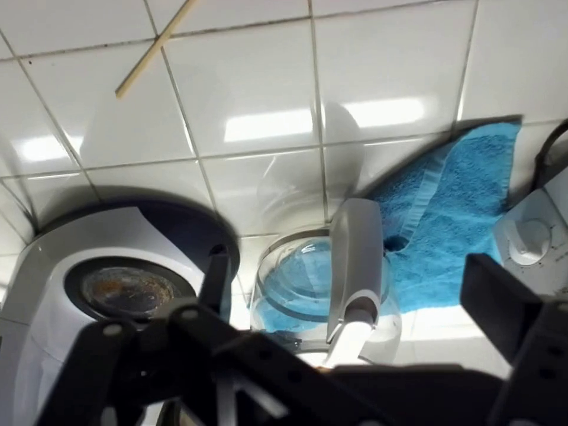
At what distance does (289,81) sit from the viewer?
0.341 m

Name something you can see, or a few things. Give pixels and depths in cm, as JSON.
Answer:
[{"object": "blue cloth", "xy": [453, 213], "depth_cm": 43.1}, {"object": "jar", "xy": [296, 283], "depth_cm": 50.9}]

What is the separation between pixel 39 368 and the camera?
0.393 m

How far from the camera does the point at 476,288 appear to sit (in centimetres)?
15.3

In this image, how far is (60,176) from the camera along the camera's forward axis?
1.341 ft

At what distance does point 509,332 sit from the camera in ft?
0.437

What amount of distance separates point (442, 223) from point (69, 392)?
0.414 metres

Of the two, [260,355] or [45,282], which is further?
[45,282]

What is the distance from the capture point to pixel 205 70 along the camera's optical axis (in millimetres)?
333

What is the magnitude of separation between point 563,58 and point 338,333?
0.264 metres

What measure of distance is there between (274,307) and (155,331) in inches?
16.38

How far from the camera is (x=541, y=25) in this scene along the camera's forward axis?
31.1 cm

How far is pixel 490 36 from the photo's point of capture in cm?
31.6

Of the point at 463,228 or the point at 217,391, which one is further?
the point at 463,228

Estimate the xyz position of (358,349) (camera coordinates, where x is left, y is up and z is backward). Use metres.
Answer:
(-0.058, -0.108, -0.343)

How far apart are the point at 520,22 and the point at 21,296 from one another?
0.470m

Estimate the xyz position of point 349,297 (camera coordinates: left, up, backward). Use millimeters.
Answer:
(-49, -63, -323)

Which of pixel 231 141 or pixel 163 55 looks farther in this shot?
pixel 231 141
